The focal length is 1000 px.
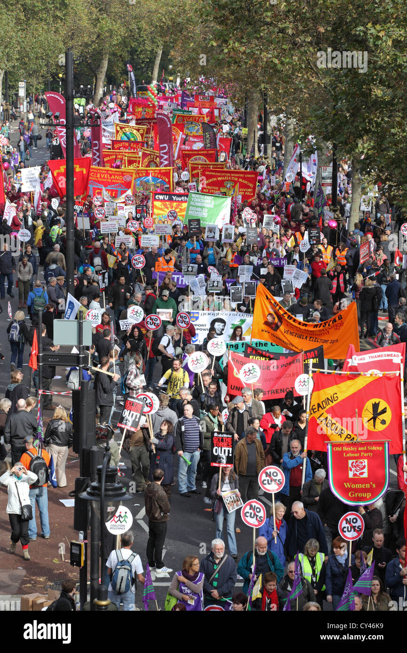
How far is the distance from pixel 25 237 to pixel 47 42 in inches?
1864

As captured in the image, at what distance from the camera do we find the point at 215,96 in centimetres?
6450

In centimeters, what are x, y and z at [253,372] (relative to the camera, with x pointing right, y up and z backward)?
(76, -70, -1520)

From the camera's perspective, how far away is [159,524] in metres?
11.9

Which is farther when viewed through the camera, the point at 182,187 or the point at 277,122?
the point at 277,122

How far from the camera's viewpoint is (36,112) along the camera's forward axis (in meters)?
76.6

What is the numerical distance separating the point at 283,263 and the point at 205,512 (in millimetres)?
11784

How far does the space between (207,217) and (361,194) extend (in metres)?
6.97

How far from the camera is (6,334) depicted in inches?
907

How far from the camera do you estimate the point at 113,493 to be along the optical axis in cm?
980

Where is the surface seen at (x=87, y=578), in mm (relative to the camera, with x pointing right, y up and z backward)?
(-1251, -2723, -10836)

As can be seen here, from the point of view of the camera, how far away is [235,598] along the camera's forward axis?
982 cm

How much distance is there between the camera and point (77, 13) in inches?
3031

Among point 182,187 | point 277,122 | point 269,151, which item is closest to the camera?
point 182,187

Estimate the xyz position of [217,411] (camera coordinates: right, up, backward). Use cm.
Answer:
(20, -125, -1470)

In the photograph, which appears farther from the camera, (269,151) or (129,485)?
(269,151)

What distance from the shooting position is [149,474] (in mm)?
14258

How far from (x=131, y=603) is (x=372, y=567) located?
2.55 m

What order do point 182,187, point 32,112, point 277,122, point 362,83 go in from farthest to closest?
point 32,112 → point 277,122 → point 182,187 → point 362,83

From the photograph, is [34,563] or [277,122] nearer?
[34,563]

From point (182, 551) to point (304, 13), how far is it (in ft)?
58.7

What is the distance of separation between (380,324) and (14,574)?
14.7 metres
